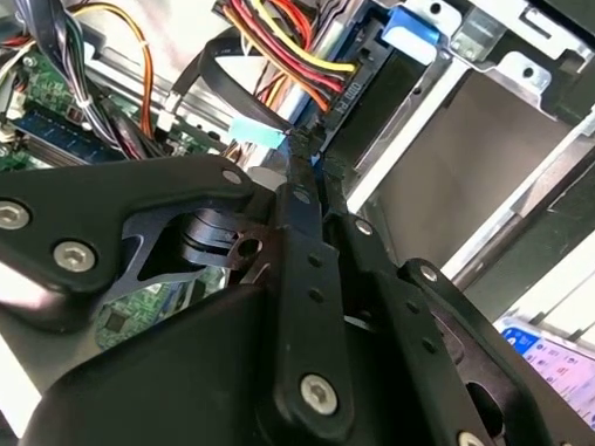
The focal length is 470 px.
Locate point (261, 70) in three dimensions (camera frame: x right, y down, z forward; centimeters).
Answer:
(-2.2, -9.6, 28.7)

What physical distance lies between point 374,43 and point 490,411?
0.107 m

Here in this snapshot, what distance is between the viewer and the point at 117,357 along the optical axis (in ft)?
0.207

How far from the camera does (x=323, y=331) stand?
76 mm

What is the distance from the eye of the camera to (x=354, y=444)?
68 mm

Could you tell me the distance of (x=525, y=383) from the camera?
0.316ft

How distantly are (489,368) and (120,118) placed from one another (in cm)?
21.3

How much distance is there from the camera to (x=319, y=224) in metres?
0.116

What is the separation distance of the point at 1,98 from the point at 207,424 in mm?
321

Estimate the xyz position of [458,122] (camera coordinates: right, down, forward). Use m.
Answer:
(0.090, -0.056, 0.262)

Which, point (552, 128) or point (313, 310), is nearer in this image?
point (313, 310)

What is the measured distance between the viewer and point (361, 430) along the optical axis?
0.071m

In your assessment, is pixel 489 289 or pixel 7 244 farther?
pixel 489 289

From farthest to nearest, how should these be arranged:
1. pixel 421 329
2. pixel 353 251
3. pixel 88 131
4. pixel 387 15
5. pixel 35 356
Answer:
pixel 88 131
pixel 387 15
pixel 353 251
pixel 421 329
pixel 35 356

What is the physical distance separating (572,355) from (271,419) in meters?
0.425

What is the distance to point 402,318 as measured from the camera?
9.0cm

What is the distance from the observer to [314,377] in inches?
2.62
